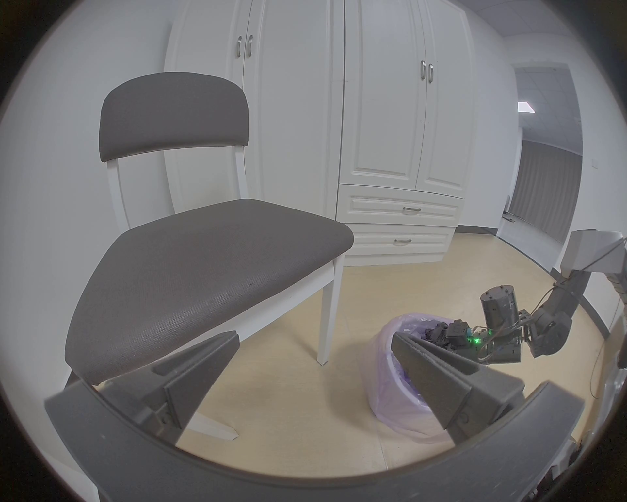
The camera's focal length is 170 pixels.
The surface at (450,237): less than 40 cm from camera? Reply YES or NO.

NO.

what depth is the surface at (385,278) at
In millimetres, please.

About 850 mm.

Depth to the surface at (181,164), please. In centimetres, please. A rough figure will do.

About 58 cm.

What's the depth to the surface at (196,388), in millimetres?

About 49 mm.

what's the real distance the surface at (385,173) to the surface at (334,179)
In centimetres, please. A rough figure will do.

About 24 cm.

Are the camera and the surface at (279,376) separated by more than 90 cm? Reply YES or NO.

NO.

